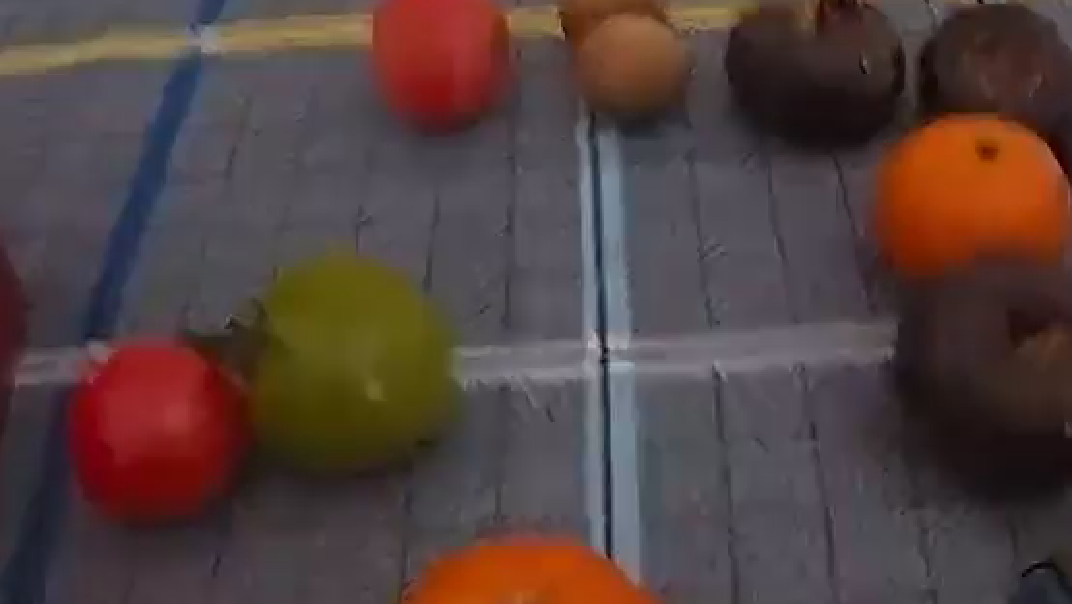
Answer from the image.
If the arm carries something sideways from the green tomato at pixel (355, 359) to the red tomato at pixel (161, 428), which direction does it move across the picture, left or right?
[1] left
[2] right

[1] left

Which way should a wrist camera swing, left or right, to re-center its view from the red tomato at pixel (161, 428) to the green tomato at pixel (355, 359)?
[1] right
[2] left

[1] right

